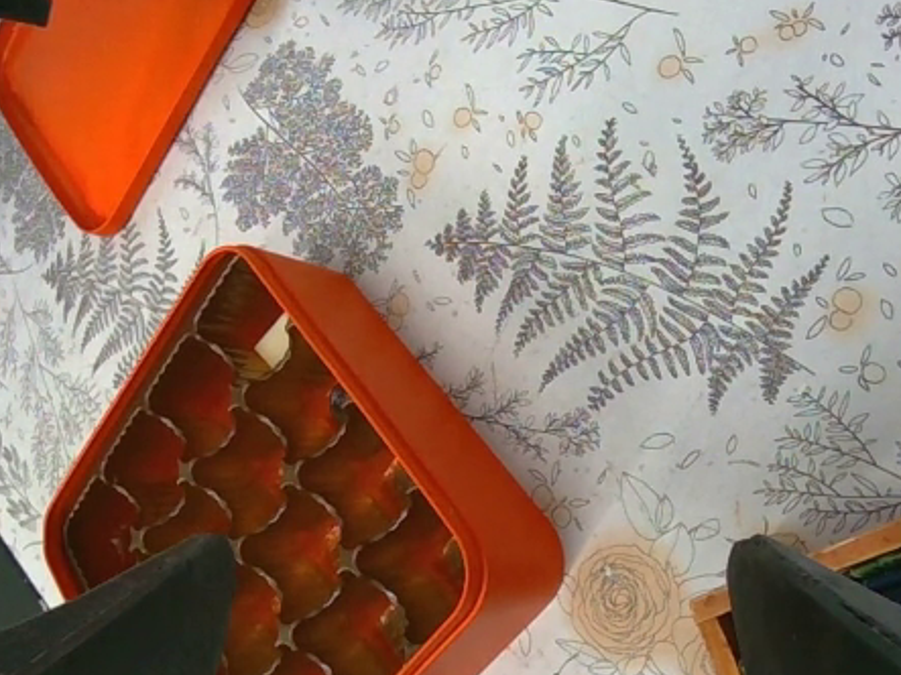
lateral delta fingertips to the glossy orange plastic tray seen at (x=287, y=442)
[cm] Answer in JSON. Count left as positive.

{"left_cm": 7.8}

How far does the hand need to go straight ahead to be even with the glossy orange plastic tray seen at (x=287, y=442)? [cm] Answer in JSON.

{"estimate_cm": 14.4}

